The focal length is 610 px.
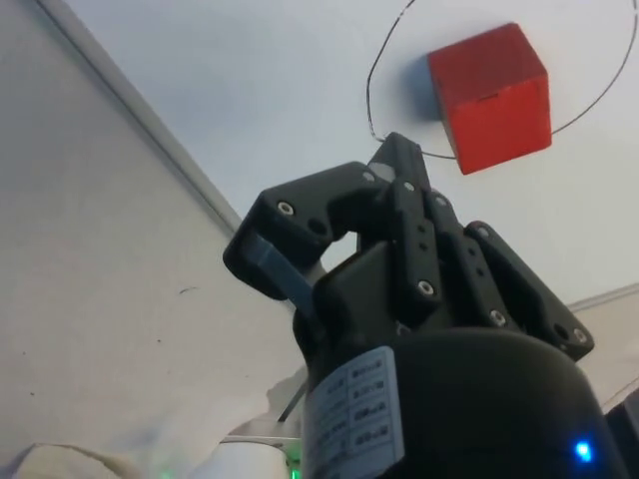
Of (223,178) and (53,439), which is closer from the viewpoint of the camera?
(223,178)

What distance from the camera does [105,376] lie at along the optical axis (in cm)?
57.4

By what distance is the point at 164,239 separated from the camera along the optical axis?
1.463 feet

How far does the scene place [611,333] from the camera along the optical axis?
2.016 feet

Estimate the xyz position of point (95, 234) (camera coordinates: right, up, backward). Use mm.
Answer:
(-160, 12, -433)

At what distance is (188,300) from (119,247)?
0.268 ft

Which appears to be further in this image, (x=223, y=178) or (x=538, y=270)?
(x=538, y=270)

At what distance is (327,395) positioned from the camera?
0.398 ft

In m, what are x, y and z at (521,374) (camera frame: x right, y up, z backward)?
(0.037, -0.023, -0.112)

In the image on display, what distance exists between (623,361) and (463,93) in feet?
1.544

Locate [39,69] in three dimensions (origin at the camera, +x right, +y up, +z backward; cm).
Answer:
(-15.3, 9.8, -33.2)

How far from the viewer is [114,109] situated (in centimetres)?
35.7

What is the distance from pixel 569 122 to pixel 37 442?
0.599 metres

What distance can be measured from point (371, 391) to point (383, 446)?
0.011 metres

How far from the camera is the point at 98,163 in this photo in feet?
1.264

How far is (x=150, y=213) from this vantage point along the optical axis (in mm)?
424

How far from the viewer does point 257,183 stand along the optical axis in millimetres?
407

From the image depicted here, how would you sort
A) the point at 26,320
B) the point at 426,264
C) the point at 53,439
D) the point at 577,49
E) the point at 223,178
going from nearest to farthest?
the point at 426,264, the point at 577,49, the point at 223,178, the point at 26,320, the point at 53,439

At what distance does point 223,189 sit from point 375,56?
134mm

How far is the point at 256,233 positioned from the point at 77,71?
0.763ft

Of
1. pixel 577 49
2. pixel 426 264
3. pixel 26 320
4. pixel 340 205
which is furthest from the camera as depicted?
pixel 26 320

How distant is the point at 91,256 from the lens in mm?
450
